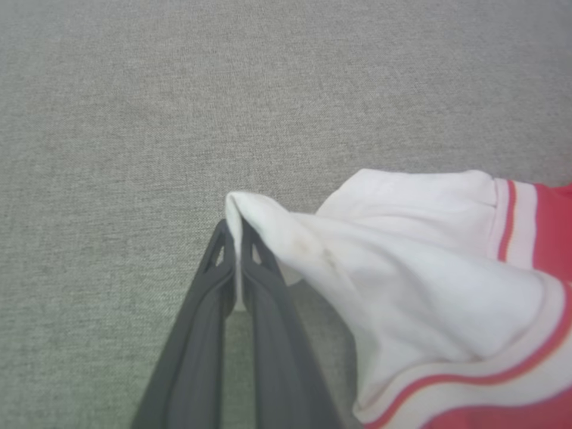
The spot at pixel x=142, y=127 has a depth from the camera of 14.9 centimetres.
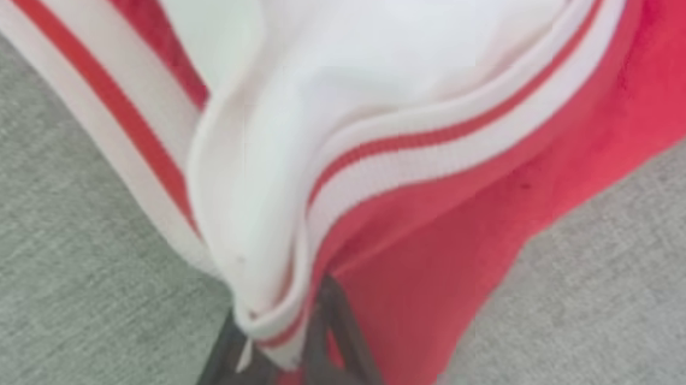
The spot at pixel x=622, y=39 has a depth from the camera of 11.6 centimetres.
